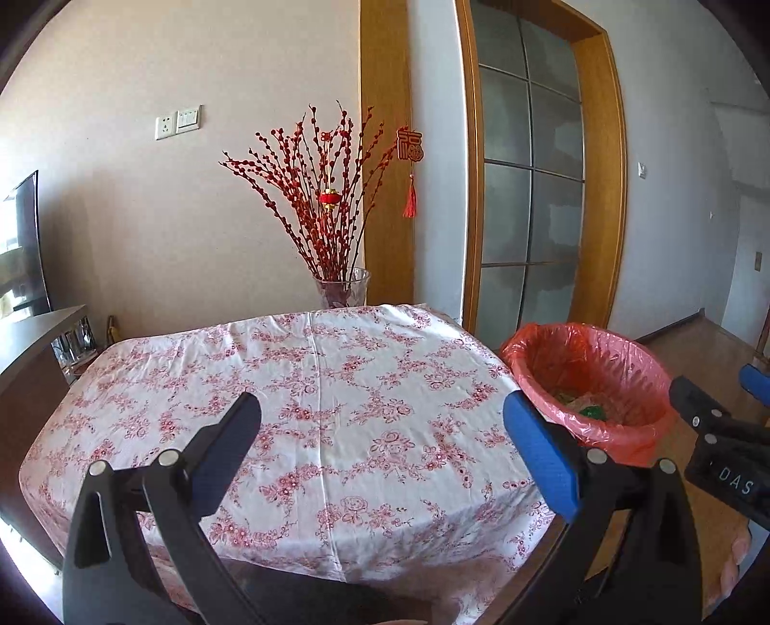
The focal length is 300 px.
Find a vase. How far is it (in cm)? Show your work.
Location: (346, 293)
Opposite edges: (321, 295), (367, 284)
Span in the image = √((367 − 321)² + (295 − 284)²) = 47 px
Physical span ≈ 10.9 cm
Distance = focal length × physical span ÷ span in the image = 300 × 10.9 ÷ 47 = 69.6 cm
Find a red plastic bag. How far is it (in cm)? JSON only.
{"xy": [557, 359], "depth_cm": 46.3}
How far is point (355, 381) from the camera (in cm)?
36.2
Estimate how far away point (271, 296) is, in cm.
92.5
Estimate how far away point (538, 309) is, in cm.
157.1
